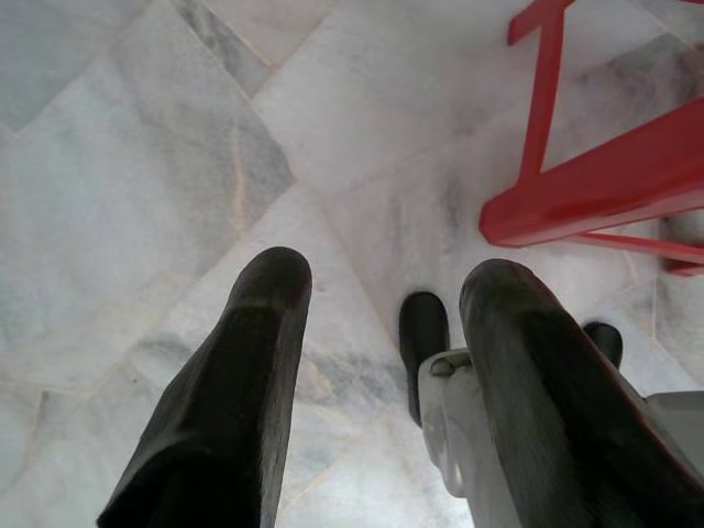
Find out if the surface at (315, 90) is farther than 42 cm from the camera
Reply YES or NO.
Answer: YES.
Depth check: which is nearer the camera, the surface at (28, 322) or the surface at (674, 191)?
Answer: The surface at (674, 191).
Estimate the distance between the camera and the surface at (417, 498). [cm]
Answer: 67.2 cm.
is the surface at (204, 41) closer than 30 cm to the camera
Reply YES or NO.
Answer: NO.
